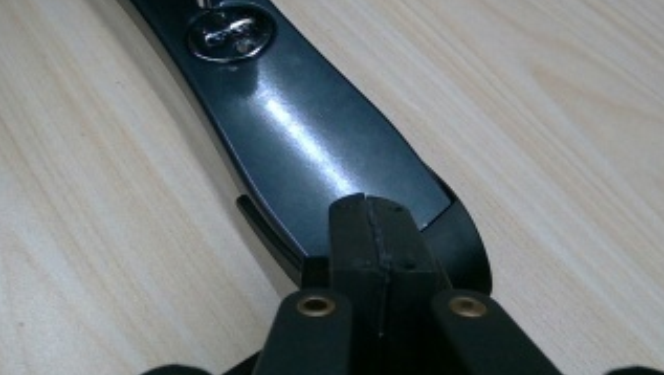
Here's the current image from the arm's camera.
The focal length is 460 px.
Let me know the depth of the surface at [361, 229]. Measure in inches. Reply in plain English. Answer: Roughly 3.4 in.
How far away does the surface at [21, 5] sit from the point where this was shot? Measure in inches. Reply in plain English. Answer: Approximately 6.3 in.
Is the surface at [116, 317] less than 2 in away from where the picture was taken? Write 1 for yes and 0 for no. Answer: 0
i need the depth for the surface at [122, 315]
Measure in inches. Reply in plain English. Answer: Maybe 4.5 in.
For this image, determine the depth of the surface at [89, 170]. Measure in inches. Reply in plain English. Answer: It's roughly 5.2 in from the lens.
I want to know how far the surface at [130, 258] is from the camera. Measure in inches. Reply in plain English. Answer: Roughly 4.8 in.
How far off is the surface at [214, 109] from whoever took this picture? Measure in inches. Reply in plain English. Answer: It's 5.1 in away.
